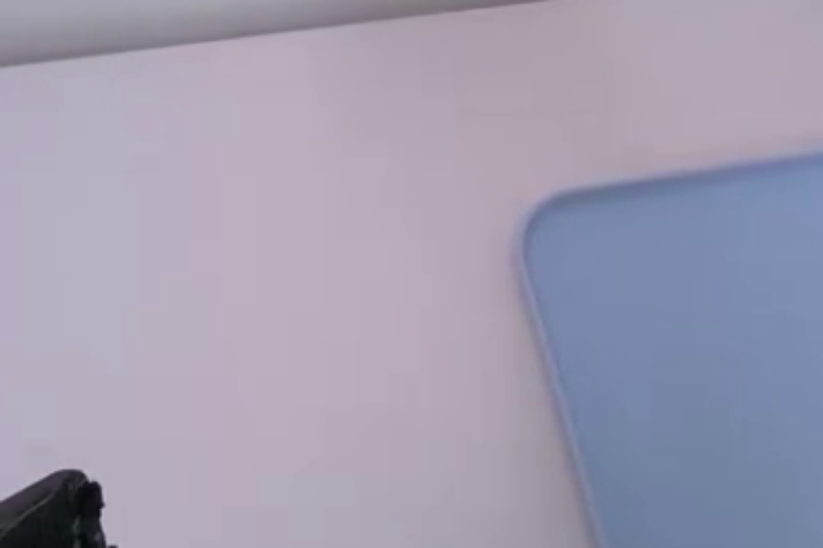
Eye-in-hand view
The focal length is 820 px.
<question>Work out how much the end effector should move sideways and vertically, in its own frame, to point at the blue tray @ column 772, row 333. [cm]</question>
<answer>right by 13.0 centimetres, down by 14.2 centimetres</answer>
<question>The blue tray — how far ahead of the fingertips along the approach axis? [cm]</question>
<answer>24.9 centimetres</answer>
